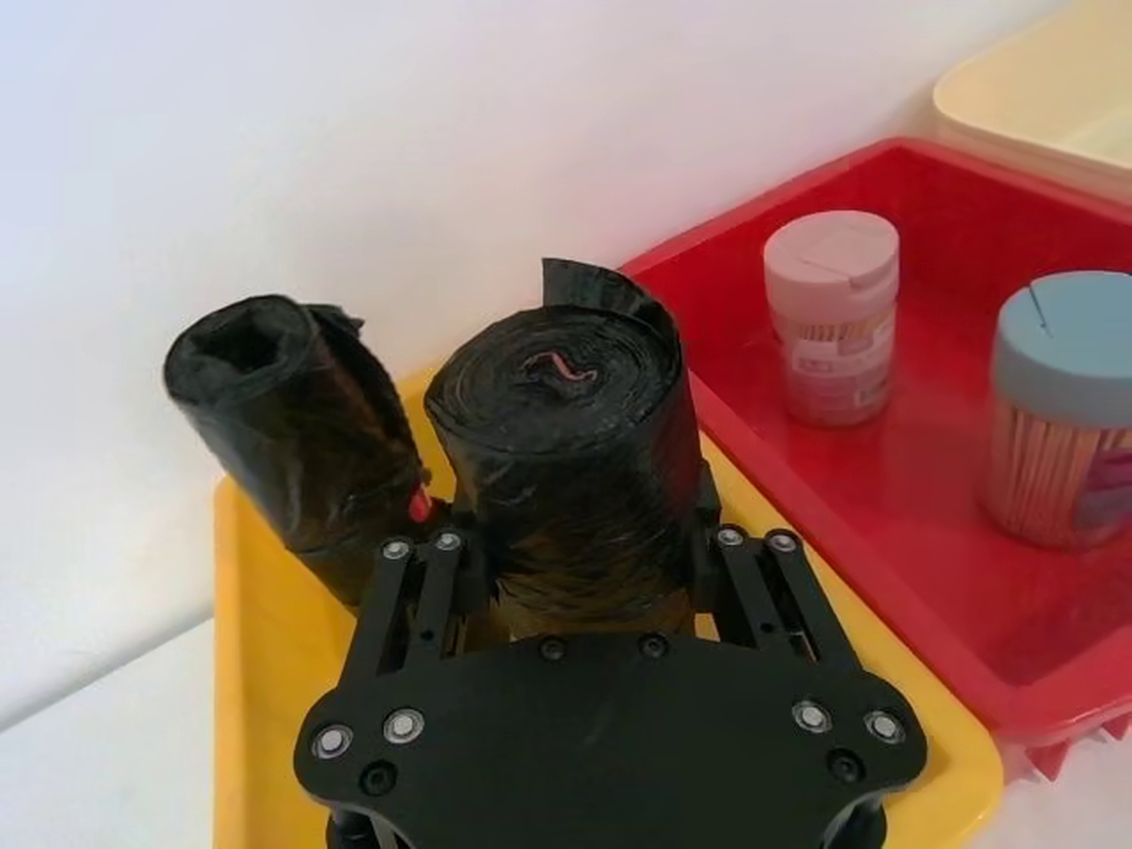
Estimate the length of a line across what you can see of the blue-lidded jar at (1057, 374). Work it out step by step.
Actual size ≈ 9.2 cm
Endpoints: (1057, 273), (1057, 547)
Size in the image = 547 − 273 = 274 px
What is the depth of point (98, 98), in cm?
21.6
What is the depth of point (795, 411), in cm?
30.8
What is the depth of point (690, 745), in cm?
9.9
